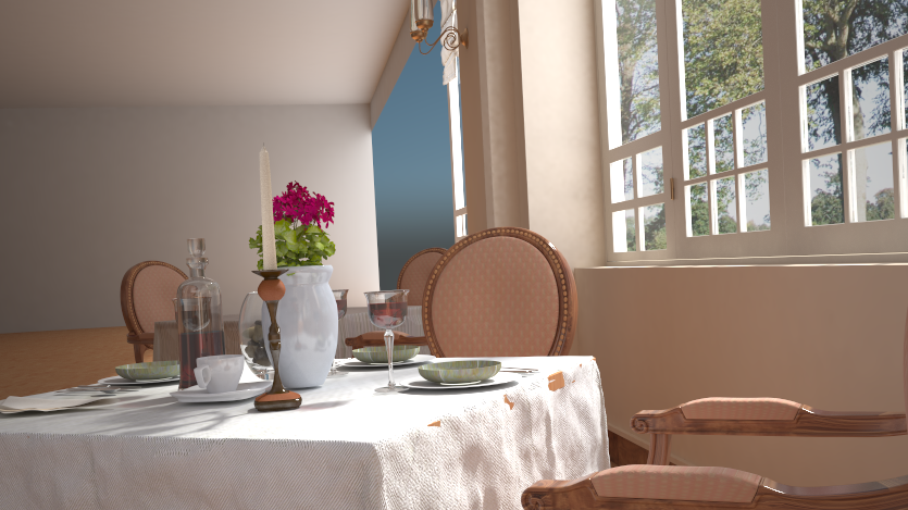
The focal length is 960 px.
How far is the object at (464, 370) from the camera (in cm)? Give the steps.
Endpoints: (419, 373), (501, 367)
True size ≈ 11.5 cm
Apparent size = sqrt((501 - 419)^2 + (373 - 367)^2) = 82 px
Distance from the camera = focal length * true size / apparent size = 960 * 11.5 / 82 = 134.6 cm
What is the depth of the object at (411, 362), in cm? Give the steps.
Endpoints: (336, 364), (436, 358)
True size ≈ 17.4 cm
Apparent size = sqrt((436 - 336)^2 + (364 - 358)^2) = 100 px
Distance from the camera = focal length * true size / apparent size = 960 * 17.4 / 100 = 167.0 cm
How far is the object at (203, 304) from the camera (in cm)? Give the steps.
Endpoints: (188, 238), (196, 382)
True size ≈ 20.9 cm
Apparent size = sqrt((196 - 188)^2 + (382 - 238)^2) = 144 px
Distance from the camera = focal length * true size / apparent size = 960 * 20.9 / 144 = 139.3 cm
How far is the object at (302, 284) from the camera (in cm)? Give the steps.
Endpoints: (298, 182), (305, 387)
True size ≈ 29.8 cm
Apparent size = sqrt((305 - 298)^2 + (387 - 182)^2) = 205 px
Distance from the camera = focal length * true size / apparent size = 960 * 29.8 / 205 = 139.6 cm
